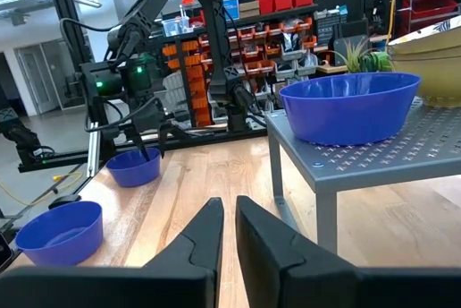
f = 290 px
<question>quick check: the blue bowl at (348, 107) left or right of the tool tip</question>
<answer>right</answer>
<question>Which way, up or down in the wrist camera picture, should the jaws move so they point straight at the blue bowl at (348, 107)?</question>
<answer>up</answer>
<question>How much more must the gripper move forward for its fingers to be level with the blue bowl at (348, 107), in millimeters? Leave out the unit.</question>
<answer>132</answer>
